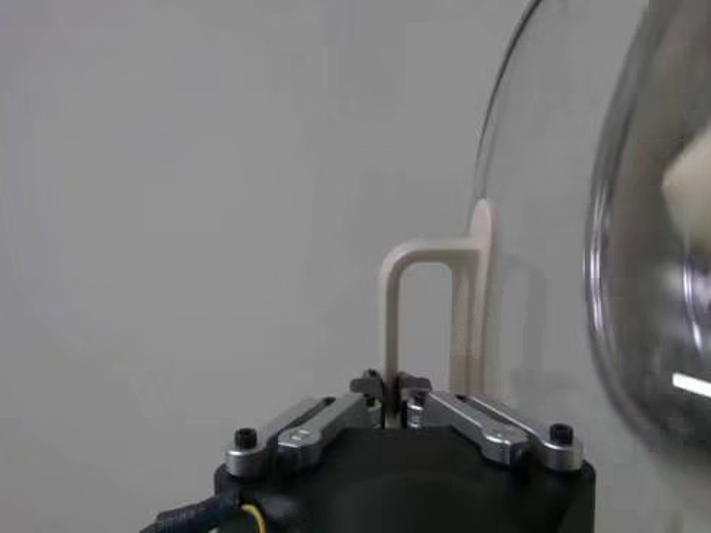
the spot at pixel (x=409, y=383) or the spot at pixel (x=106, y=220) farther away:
spot at pixel (x=106, y=220)
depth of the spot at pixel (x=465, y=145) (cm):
53.2
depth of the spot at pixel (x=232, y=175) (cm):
56.6
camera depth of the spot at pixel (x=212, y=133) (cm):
56.6
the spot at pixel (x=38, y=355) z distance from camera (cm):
61.3
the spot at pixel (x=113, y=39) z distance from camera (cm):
57.3
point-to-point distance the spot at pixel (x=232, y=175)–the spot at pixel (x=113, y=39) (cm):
21.9
